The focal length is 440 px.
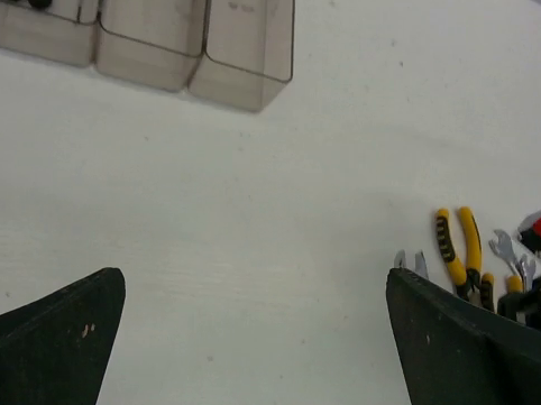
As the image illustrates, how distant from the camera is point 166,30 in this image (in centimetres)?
40.8

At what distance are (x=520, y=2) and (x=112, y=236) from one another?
2.311 feet

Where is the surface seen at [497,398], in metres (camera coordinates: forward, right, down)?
(0.075, 0.040, 0.035)

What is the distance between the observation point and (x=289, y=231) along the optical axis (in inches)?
15.86

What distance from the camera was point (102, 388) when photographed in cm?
30.5

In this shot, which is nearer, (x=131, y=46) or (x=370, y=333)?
(x=131, y=46)

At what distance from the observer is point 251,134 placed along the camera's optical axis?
0.416m

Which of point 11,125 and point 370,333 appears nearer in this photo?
point 11,125

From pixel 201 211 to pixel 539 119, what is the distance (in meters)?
0.522

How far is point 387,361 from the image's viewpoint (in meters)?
0.408

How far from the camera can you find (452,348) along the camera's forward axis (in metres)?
0.095

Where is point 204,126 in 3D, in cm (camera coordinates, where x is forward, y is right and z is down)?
(39.8, -5.9, -6.8)

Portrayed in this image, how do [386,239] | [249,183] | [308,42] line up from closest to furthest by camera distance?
[249,183] → [386,239] → [308,42]

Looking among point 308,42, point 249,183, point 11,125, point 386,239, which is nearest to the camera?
point 11,125

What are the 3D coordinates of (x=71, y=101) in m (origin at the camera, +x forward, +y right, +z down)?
(0.353, -0.159, -0.080)

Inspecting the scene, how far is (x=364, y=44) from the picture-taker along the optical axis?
1.689 feet

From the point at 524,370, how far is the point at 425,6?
61.3cm

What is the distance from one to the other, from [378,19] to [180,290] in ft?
1.317

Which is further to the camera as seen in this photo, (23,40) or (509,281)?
(509,281)

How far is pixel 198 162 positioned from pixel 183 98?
0.061 metres

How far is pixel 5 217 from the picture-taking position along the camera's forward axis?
1.019ft

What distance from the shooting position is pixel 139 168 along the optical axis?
1.186 feet

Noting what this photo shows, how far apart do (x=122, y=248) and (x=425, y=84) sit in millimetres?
407
